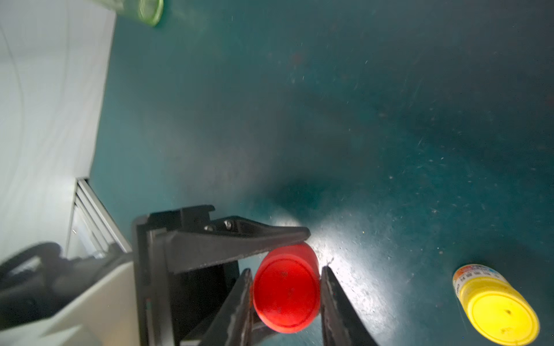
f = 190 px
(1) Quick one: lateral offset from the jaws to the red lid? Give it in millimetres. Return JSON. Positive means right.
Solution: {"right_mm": 2}
